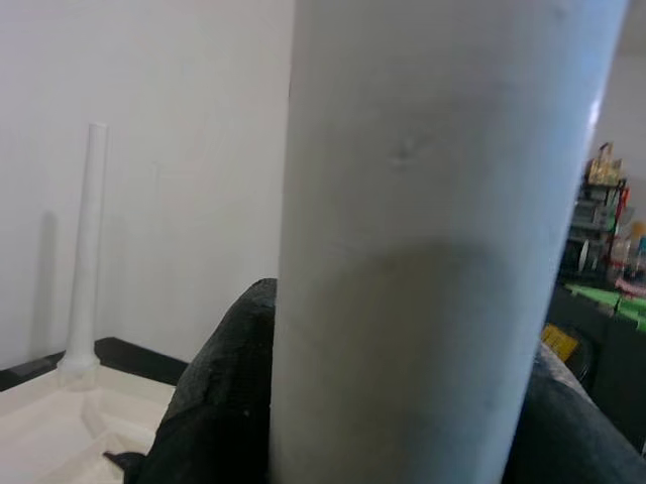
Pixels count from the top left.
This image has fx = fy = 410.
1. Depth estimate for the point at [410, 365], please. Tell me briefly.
Around 0.063 m.
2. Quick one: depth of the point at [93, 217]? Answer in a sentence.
It's roughly 0.585 m from the lens.
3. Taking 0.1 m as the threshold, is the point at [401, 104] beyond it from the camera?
No
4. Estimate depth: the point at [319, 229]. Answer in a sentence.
The point at [319, 229] sits about 0.063 m away.
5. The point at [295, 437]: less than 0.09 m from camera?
Yes
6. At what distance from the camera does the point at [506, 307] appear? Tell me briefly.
0.063 m.
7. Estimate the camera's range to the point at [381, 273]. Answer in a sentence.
That's 0.061 m.
